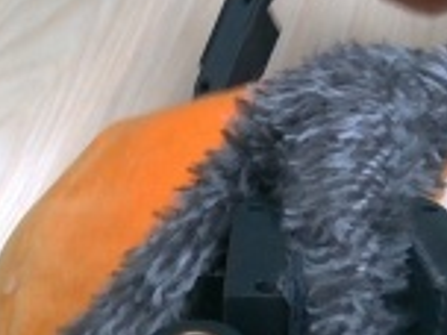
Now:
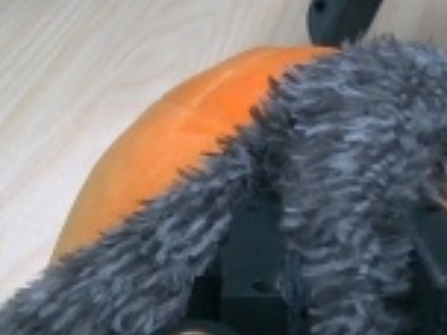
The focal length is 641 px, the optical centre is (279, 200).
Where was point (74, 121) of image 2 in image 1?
out of view
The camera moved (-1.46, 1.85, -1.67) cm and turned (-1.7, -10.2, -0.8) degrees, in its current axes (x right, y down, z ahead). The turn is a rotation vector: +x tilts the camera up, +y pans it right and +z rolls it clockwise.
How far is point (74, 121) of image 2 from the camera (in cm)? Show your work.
Match in image 1: out of view, so can't triangulate
Depth ≈ 27.6 cm
